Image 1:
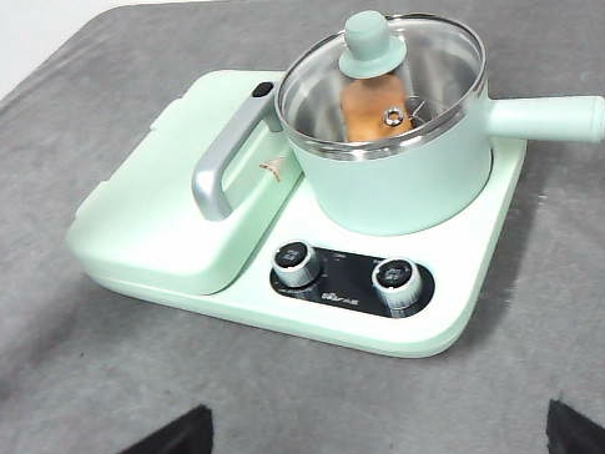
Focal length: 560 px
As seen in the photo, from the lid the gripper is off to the left.
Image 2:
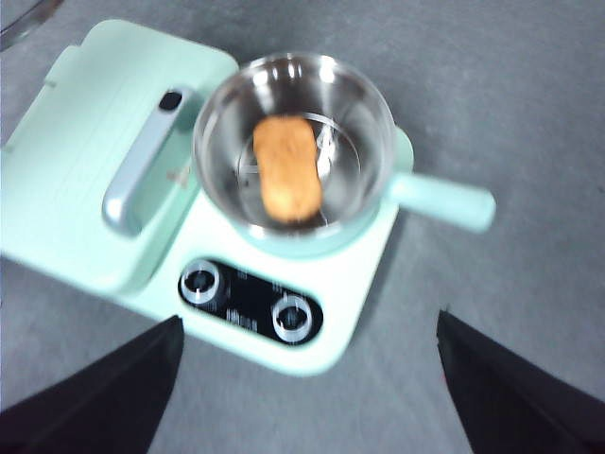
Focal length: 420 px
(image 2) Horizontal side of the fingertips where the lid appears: left
